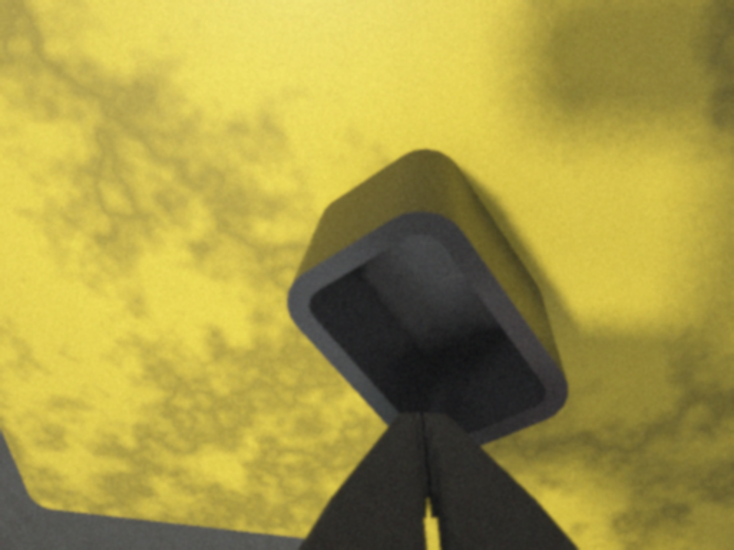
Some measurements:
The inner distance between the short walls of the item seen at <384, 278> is 0.061 metres.
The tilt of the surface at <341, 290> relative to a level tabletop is 90 degrees.
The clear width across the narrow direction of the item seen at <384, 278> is 0.039 metres.
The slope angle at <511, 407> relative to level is 89 degrees.
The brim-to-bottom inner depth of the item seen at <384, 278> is 0.040 metres.
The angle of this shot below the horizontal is 59 degrees.
